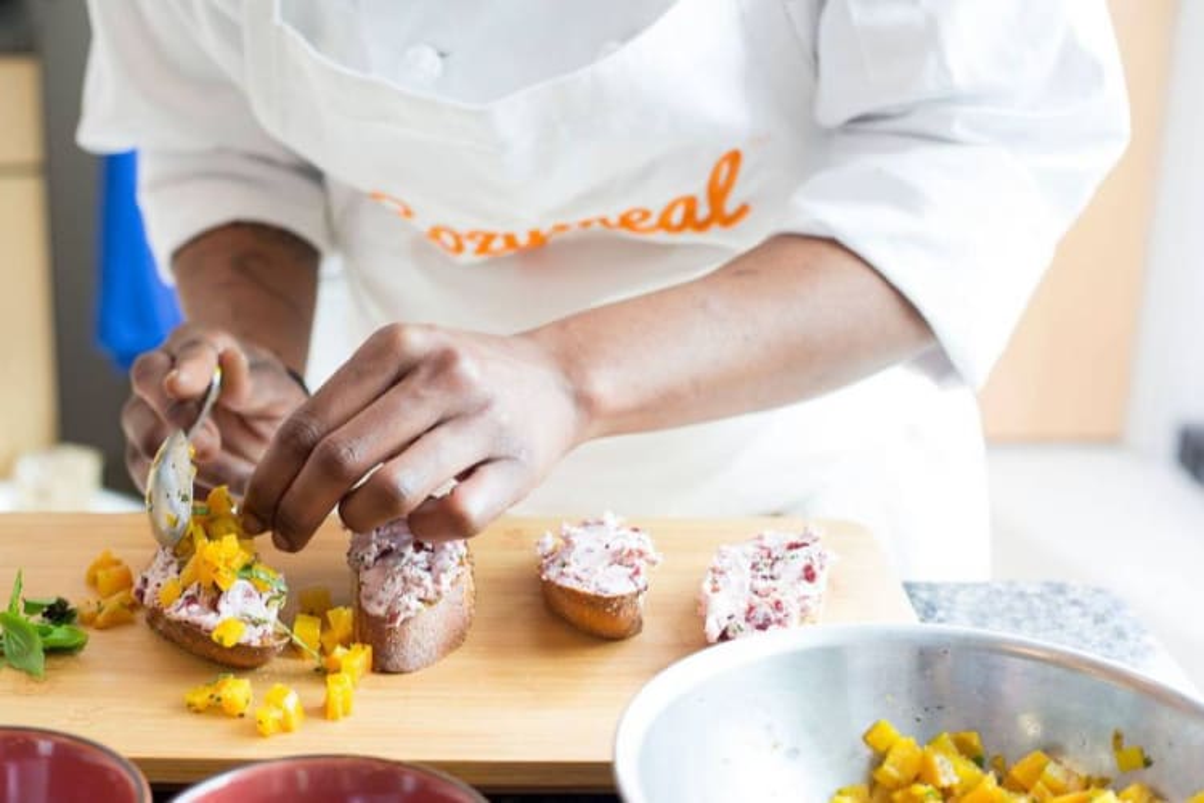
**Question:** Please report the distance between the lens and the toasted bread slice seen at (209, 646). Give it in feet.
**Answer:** 4.1

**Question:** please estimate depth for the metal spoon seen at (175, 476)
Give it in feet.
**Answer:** 4.4

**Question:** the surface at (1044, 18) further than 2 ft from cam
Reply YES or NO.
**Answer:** YES

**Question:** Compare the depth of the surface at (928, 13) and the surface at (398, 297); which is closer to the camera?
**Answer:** surface at (928, 13)

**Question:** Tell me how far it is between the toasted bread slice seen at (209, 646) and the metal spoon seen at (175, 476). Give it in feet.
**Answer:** 0.4

